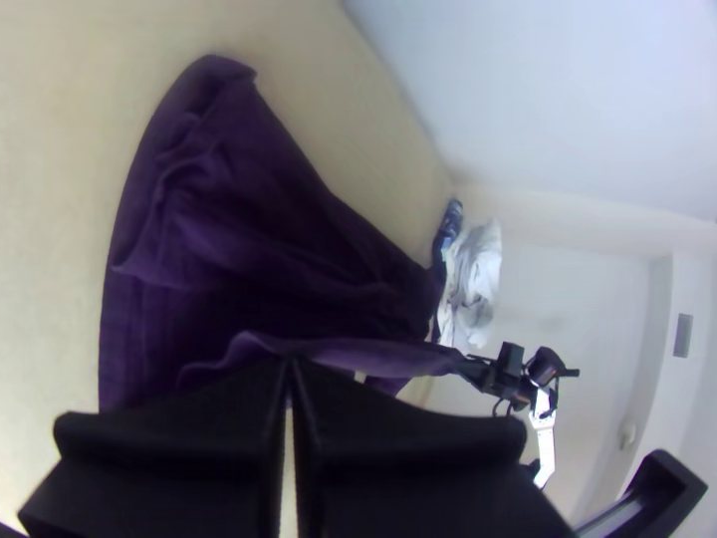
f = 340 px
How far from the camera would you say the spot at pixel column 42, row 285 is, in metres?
0.110 metres.
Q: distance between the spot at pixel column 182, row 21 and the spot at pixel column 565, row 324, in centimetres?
Best guess: 225.0 centimetres.
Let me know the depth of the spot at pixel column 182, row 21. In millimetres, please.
Approximately 155 millimetres.
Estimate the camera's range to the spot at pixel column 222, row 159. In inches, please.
Approximately 6.9 inches.
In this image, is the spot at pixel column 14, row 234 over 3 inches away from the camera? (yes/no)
Yes.
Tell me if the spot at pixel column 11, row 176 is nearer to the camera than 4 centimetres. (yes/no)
No.
